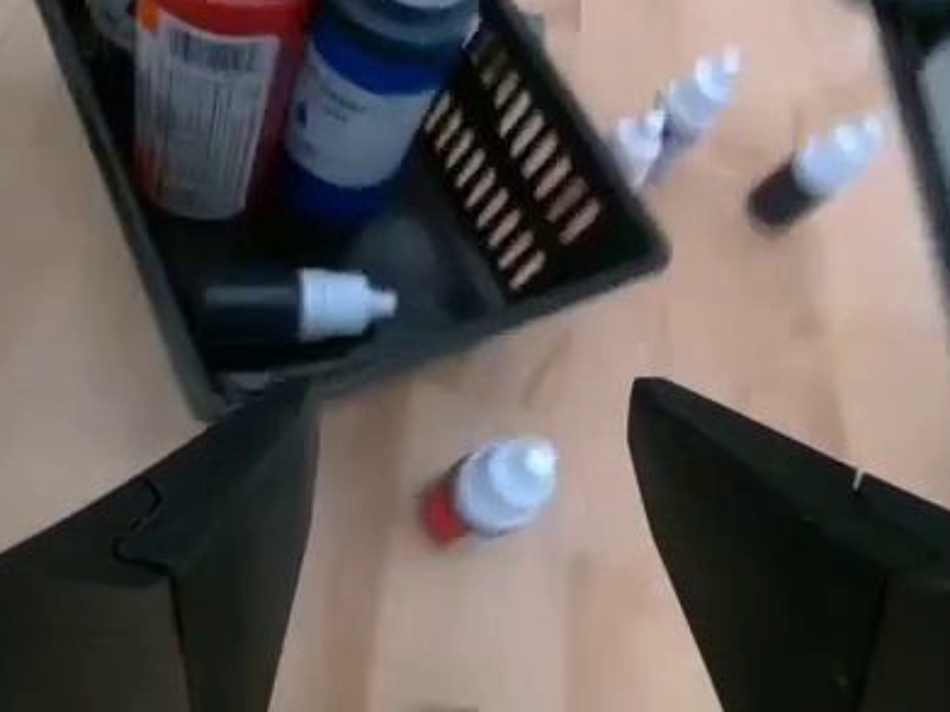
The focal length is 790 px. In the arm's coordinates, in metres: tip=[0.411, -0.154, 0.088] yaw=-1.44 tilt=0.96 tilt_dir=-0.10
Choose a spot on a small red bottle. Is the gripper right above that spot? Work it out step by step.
Small red bottle: at (492, 487)
Going straight down, the gripper lands at: (328, 564)
Gap right in the picture ~ 0.023 m
Gap up in the picture ~ 0.007 m
Picture right, in the arm's axes = (cos(yaw), sin(yaw)) = (cos(-1.44), sin(-1.44)) = (0.130, -0.991)
Picture up, in the arm's axes = (-sin(yaw), cos(yaw)) = (0.991, 0.130)
Move = gap right * picture right + gap up * picture up = 0.023 * (0.130, -0.991) + 0.007 * (0.991, 0.130) = (0.010, -0.022) m
Goal = tip + move = (0.411, -0.154) + (0.010, -0.022) = (0.421, -0.176) m
Distance to move = sqrt(0.010**2 + (-0.022)**2) = 0.024 m
Lined up (within 0.02 m)? 0.024 >= 0.02, so no
